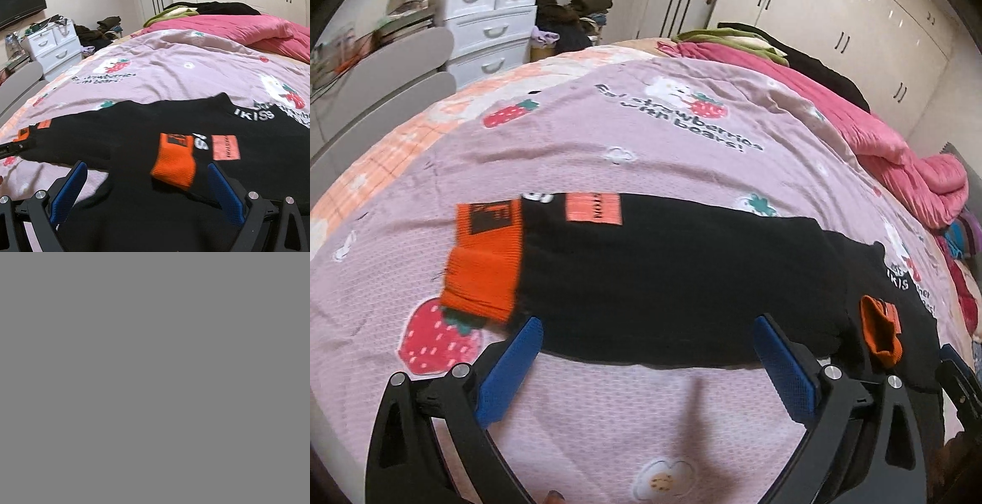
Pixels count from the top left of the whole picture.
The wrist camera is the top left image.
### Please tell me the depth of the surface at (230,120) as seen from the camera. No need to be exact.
25 centimetres

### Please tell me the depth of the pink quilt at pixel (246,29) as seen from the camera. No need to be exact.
51 centimetres

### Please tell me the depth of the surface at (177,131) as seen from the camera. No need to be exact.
24 centimetres

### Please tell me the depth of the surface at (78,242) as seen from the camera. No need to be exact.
12 centimetres

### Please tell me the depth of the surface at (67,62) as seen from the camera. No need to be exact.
124 centimetres

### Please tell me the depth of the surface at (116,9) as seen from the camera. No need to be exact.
206 centimetres

